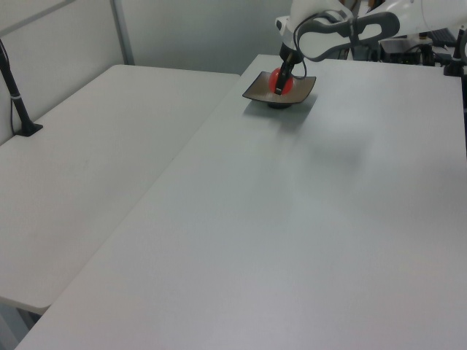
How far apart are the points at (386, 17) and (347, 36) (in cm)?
9.8
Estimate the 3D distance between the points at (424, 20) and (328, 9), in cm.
26.4
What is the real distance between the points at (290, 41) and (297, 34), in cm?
3.3
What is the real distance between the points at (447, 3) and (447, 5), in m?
0.004
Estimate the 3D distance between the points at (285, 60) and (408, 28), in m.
0.389
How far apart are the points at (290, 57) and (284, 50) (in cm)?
2.8
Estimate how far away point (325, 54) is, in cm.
112.1
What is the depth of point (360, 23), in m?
1.034
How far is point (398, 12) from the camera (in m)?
0.993
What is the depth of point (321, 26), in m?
1.098
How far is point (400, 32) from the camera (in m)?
1.018
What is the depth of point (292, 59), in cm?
130.4
